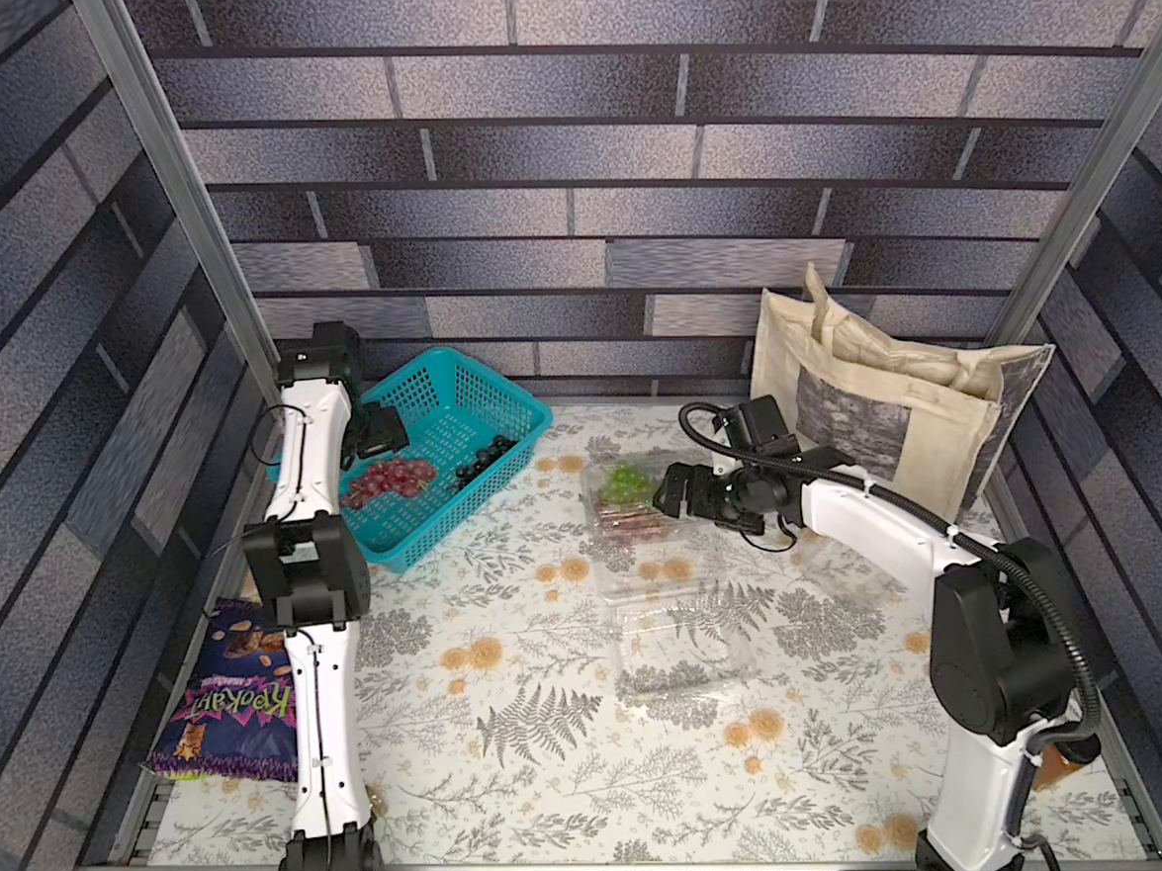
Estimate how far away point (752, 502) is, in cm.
80.0
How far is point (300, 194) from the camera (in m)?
0.98
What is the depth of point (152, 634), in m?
0.91
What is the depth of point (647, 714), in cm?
89.4
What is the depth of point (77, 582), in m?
0.77
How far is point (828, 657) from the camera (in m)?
0.95
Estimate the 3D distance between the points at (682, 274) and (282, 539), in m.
0.70
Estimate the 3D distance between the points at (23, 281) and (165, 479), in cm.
31.0
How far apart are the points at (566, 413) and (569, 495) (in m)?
0.18
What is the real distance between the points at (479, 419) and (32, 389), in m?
0.60
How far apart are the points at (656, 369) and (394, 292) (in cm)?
44.7
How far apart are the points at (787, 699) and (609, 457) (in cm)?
45.9
